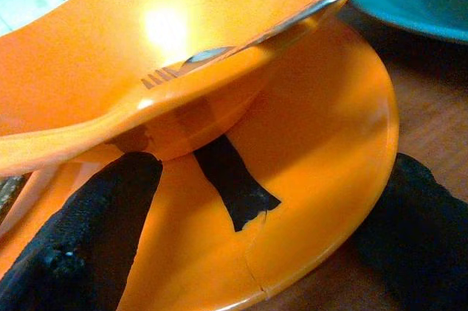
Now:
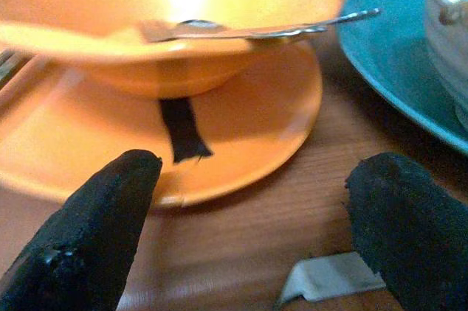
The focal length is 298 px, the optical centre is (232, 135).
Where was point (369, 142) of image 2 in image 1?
[458, 106]
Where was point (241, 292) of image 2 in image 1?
out of view
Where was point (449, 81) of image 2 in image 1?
out of view
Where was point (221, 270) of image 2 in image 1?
out of view
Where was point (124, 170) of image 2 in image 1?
on the gripper
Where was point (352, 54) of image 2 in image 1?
[384, 9]
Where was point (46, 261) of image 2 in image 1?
on the gripper
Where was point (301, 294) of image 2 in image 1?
out of view
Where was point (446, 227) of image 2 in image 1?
on the gripper
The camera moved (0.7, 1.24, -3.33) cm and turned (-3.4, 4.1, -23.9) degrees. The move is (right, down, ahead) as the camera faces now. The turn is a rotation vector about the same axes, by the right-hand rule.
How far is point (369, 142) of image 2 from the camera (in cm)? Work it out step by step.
Same point in image 1: (458, 106)
Lens distortion: small
Corrected for the turn = (458, 106) rotated by (3.4, -4.1, 23.9) degrees = (423, 176)
Shift in x = 423 − 369 = 54 px
Pixels from centre = 423 − 232 = 191 px
Depth = (focal length × move right − pixels from centre × move ahead) ÷ shift = (298 × 0.7 − 191 × (-3.33)) ÷ 54 = (208.6 − (-636.03)) ÷ 54 = 844.63 ÷ 54 = 15.6 cm
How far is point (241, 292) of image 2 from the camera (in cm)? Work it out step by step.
Same point in image 1: out of view, so can't triangulate
Depth by eye ≈ 10.2 cm
